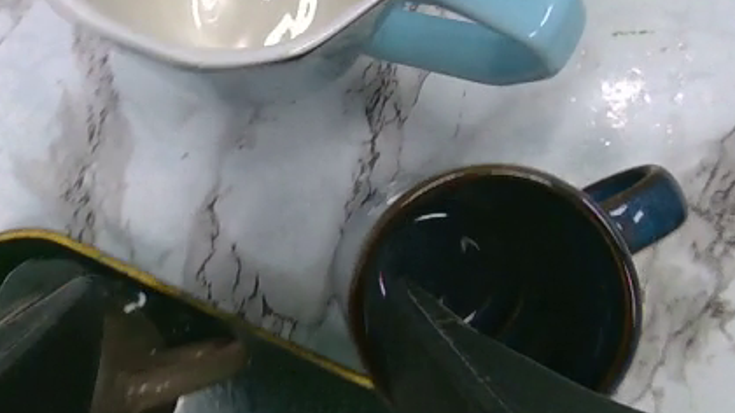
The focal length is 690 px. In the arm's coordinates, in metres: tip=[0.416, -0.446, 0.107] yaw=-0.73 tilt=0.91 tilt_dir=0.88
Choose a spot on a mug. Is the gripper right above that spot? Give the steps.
Mug: pixel (522, 252)
Spot straight below the gripper: (264, 273)
Error right in the picture ≈ 0.068 m
Error up in the picture ≈ 0.009 m
Picture right, in the arm's axes = (cos(yaw), sin(yaw)) = (cos(-0.73), sin(-0.73)) = (0.745, -0.667)
Picture up, in the arm's axes = (-sin(yaw), cos(yaw)) = (0.667, 0.745)
Move = error right × picture right + error up × picture up = 0.068 × (0.745, -0.667) + 0.009 × (0.667, 0.745) = (0.057, -0.039) m
Target = tip + move = (0.416, -0.446) + (0.057, -0.039) = (0.473, -0.485) m
Distance to move = √(0.057² + (-0.039)²) = 0.069 m
Lined up (within 0.02 m)? 0.069 ≥ 0.02, so no
